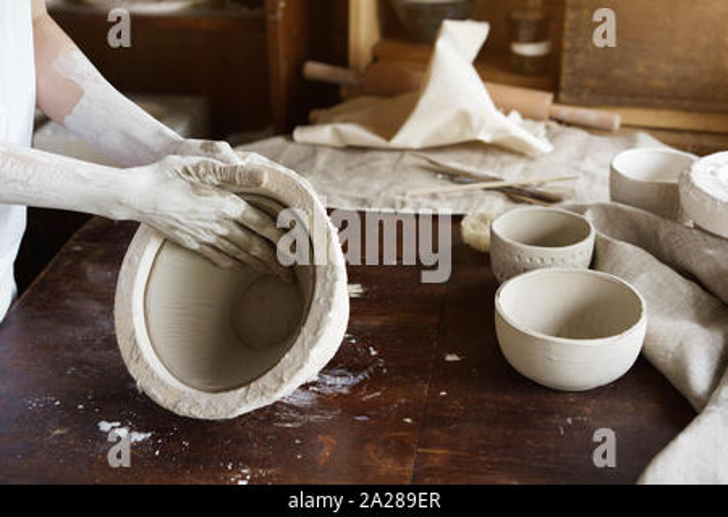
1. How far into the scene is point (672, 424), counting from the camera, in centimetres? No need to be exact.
It's 124 centimetres away.
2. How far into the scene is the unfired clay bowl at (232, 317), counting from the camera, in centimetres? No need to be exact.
It's 135 centimetres away.
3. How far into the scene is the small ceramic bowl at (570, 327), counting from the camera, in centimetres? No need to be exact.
It's 133 centimetres away.
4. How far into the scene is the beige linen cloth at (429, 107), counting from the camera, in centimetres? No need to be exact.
It's 187 centimetres away.
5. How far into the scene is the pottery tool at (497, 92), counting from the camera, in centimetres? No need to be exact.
It's 197 centimetres away.
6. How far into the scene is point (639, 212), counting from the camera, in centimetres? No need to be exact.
It's 147 centimetres away.
